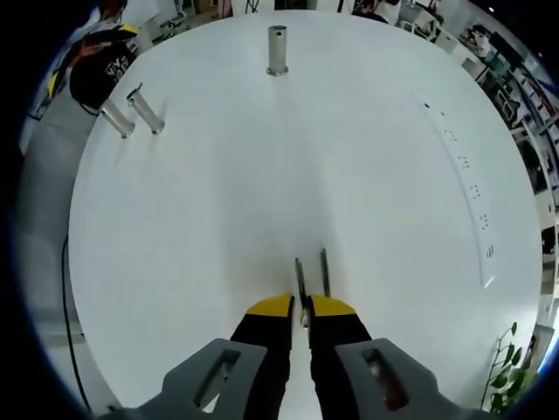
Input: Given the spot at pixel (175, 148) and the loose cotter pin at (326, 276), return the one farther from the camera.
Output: The spot at pixel (175, 148)
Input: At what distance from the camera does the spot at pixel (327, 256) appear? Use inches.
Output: 5.0 in
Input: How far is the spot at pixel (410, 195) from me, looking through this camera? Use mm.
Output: 141 mm
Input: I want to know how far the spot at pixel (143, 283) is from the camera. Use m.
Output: 0.116 m
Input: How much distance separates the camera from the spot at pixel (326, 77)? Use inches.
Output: 6.9 in
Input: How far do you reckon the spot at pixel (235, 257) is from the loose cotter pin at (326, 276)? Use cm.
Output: 6.6 cm
